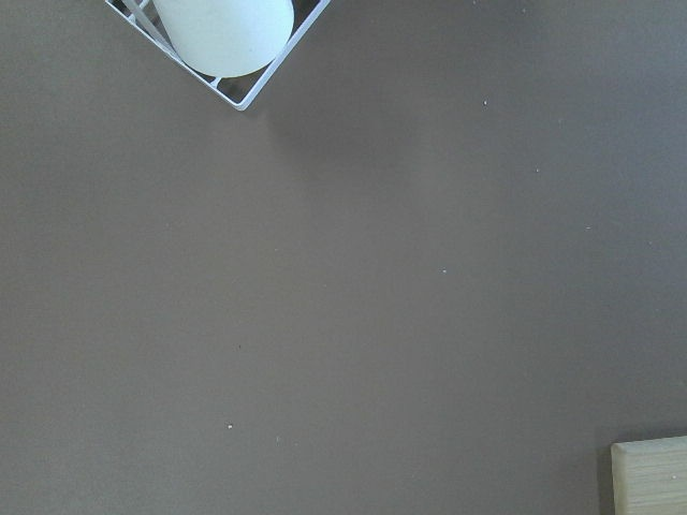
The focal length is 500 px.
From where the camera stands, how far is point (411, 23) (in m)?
0.384

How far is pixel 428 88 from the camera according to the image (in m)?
0.385

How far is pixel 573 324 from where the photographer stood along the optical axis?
391mm

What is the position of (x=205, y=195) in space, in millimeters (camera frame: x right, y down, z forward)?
(-106, -50, 383)

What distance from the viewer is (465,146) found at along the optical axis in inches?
15.22

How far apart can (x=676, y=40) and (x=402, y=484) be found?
1.342 feet

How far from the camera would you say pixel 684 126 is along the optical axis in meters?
0.389

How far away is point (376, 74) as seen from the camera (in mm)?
384

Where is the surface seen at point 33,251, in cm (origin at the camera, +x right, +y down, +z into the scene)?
(-23.8, -0.7, 38.1)

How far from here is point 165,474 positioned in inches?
15.21

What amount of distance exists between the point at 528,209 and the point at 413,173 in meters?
0.094

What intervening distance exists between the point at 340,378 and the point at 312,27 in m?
0.271

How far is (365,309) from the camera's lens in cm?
38.7

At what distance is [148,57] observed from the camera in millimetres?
381

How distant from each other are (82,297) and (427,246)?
269mm

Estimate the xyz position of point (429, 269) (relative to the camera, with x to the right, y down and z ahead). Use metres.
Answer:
(0.067, 0.007, 0.388)

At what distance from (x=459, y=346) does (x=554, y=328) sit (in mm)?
75

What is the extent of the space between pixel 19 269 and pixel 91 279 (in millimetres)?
56
